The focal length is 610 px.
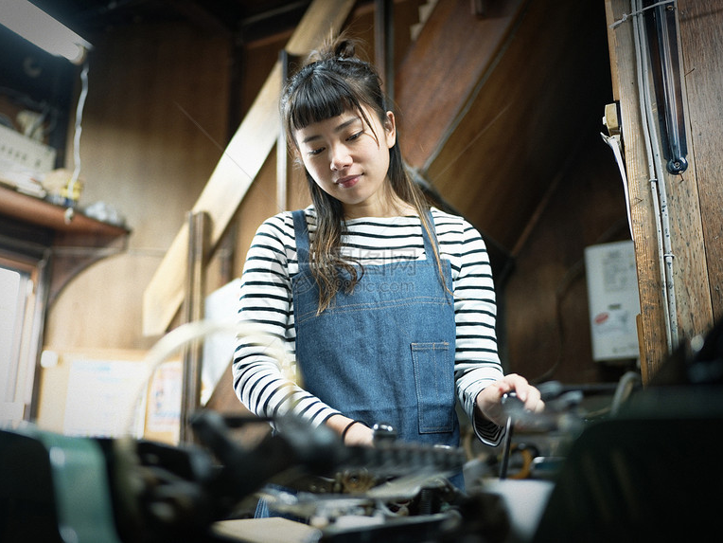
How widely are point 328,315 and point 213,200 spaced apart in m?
1.23

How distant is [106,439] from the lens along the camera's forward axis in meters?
0.43

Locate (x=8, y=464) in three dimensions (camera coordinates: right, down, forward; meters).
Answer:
(-0.25, 0.14, 0.43)

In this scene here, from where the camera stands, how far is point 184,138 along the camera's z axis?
2.53m

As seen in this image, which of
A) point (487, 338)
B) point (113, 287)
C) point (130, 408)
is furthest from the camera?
point (113, 287)

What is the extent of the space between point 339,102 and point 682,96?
527 mm

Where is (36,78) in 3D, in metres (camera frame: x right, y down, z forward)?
(-1.30, -0.77, 2.40)

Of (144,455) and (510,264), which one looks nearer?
(144,455)

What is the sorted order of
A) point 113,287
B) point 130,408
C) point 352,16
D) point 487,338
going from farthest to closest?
point 113,287
point 352,16
point 487,338
point 130,408

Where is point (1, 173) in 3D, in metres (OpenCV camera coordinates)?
(-1.22, -0.33, 2.02)

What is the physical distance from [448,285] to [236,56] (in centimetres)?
195

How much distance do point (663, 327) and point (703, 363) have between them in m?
0.64

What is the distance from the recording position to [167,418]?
217cm

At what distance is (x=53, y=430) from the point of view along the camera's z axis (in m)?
0.43

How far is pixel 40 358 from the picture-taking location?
223 centimetres

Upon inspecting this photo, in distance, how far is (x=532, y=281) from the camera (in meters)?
2.34

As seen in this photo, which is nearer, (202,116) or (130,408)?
(130,408)

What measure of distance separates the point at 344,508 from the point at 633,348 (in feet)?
6.09

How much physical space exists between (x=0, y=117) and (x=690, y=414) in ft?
8.27

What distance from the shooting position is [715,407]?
11.6 inches

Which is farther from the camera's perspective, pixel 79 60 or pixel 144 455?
pixel 79 60

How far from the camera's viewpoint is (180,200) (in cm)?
247

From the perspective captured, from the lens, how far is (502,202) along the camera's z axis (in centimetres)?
211
